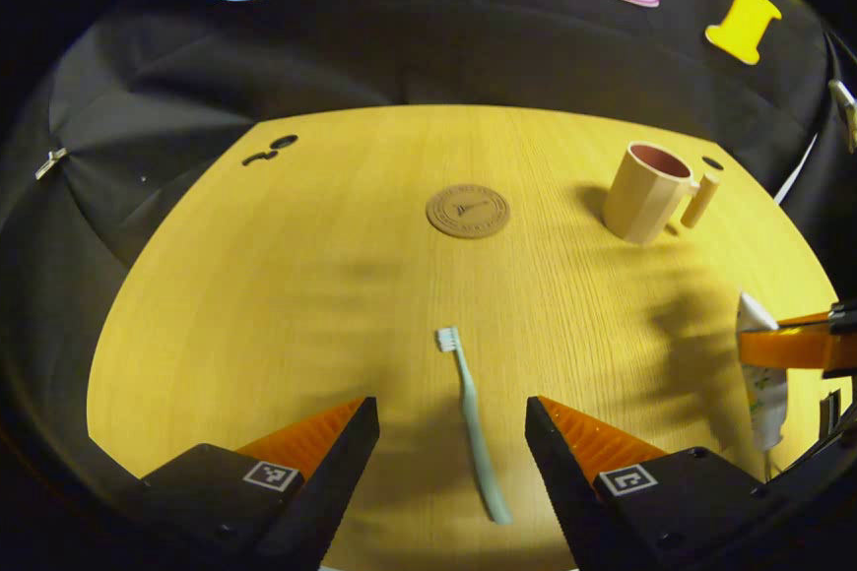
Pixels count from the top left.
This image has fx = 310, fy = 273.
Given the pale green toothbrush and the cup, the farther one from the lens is the cup.
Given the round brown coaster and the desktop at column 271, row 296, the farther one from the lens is the round brown coaster.
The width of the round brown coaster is ten centimetres.
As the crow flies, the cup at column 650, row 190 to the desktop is forty-one centimetres.
